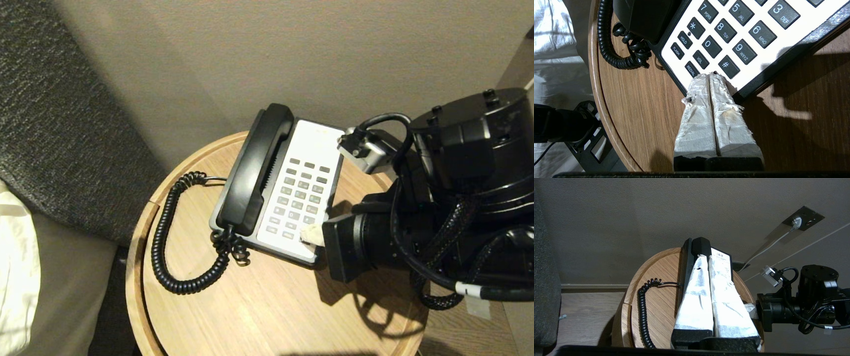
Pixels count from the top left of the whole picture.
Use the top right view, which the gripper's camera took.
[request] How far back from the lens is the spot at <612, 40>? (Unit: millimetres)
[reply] 251 mm.
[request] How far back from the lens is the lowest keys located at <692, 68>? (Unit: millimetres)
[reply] 150 mm.
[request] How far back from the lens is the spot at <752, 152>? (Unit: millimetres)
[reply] 71 mm.
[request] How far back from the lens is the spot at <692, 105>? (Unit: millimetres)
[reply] 94 mm.
